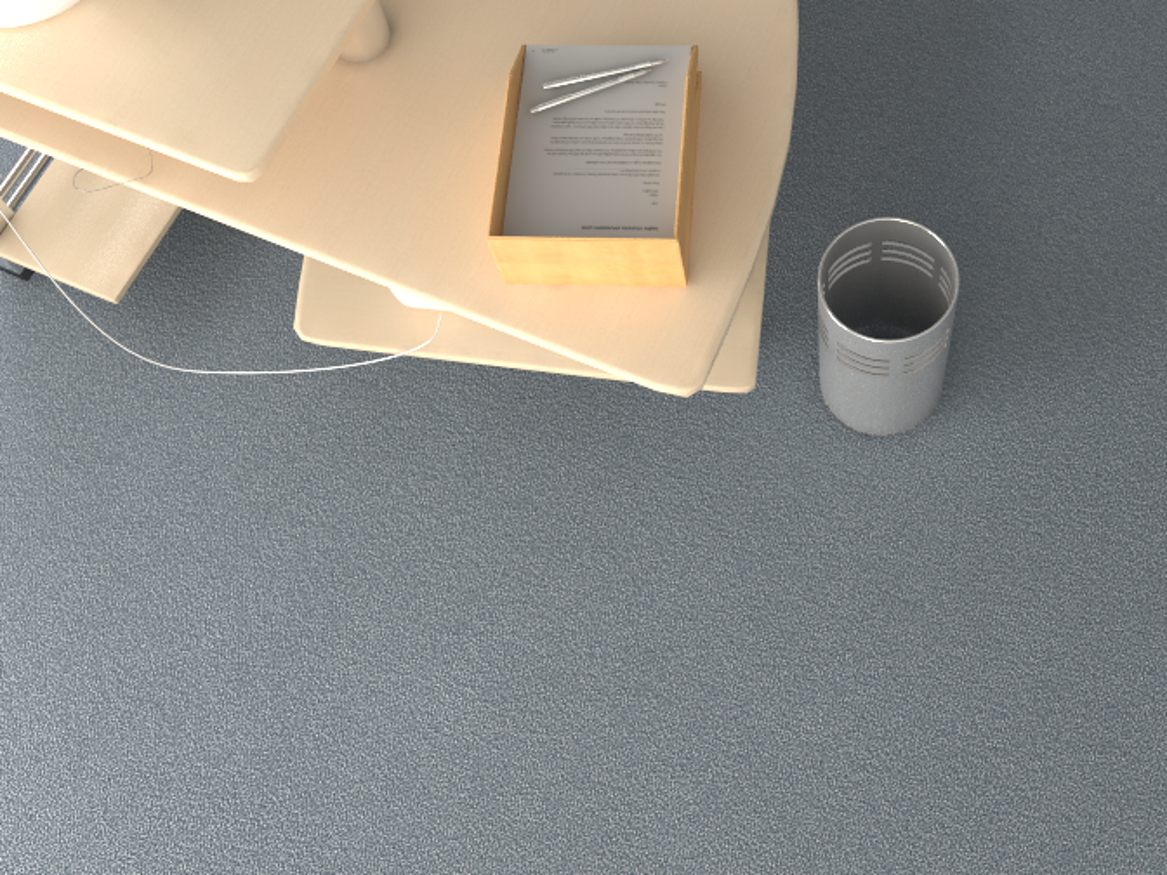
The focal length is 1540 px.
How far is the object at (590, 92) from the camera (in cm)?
191.4
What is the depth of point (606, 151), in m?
1.84
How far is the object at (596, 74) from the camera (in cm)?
192.4
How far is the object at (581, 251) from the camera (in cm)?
192.3
